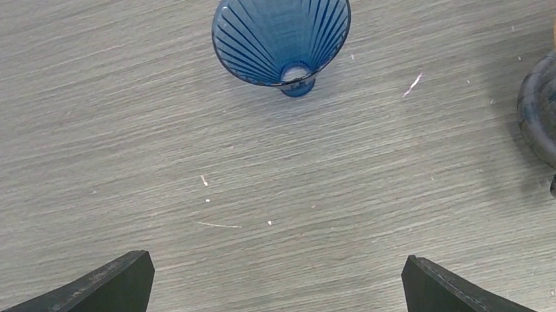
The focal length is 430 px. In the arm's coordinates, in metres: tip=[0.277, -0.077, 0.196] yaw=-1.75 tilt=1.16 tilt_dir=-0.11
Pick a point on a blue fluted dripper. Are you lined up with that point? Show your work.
Blue fluted dripper: at (280, 27)
Going straight down, the gripper lands at: (319, 304)
Error right in the picture ~ -0.019 m
Error up in the picture ~ 0.202 m
Picture right, in the arm's axes = (cos(yaw), sin(yaw)) = (cos(-1.75), sin(-1.75)) = (-0.178, -0.984)
Picture up, in the arm's axes = (-sin(yaw), cos(yaw)) = (0.984, -0.178)
Move = error right * picture right + error up * picture up = -0.019 * (-0.178, -0.984) + 0.202 * (0.984, -0.178) = (0.202, -0.017) m
Target = tip + move = (0.277, -0.077) + (0.202, -0.017) = (0.479, -0.094) m
Distance to move = sqrt(0.202**2 + (-0.017)**2) = 0.203 m
Lined up (within 0.02 m)? 0.203 >= 0.02, so no
